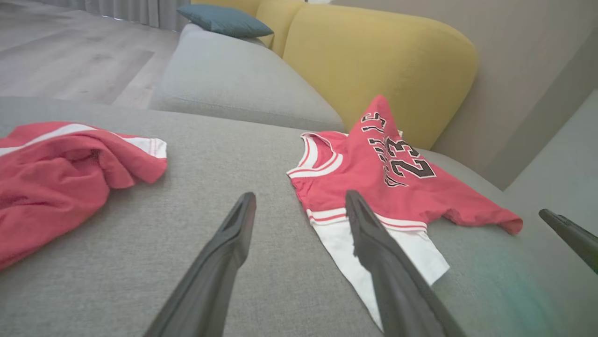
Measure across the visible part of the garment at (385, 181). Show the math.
Physical size ≈ 23.6 cm
Edge pixels: (350, 131), (447, 269)
Size in pixels = √((447 − 350)² + (269 − 131)²) = 169 px
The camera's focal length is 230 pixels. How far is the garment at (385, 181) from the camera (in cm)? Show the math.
Distance = focal length × physical size / size in pixels = 230 × 23.6 / 169 = 32.1 cm
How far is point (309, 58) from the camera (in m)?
1.124
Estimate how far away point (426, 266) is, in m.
0.236
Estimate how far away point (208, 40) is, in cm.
103.5
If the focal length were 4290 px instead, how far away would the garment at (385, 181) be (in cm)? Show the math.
Distance = focal length × physical size / size in pixels = 4290 × 23.6 / 169 = 599.1 cm
